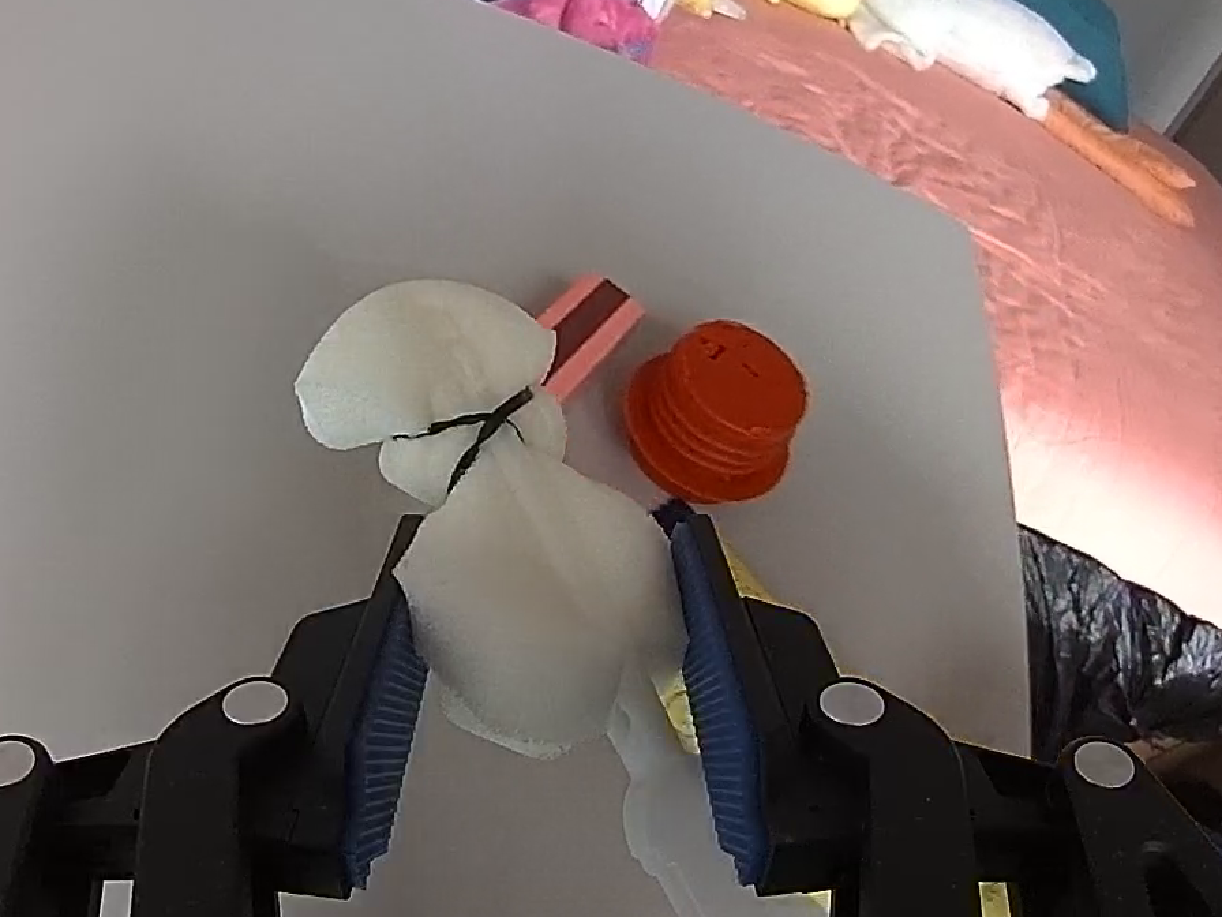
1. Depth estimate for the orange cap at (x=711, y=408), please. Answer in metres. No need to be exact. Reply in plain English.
Seen from the camera, the orange cap at (x=711, y=408) lies at a depth of 0.19 m.
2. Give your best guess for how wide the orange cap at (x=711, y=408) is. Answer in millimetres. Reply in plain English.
Width-wise, the orange cap at (x=711, y=408) comes in at 42 mm.
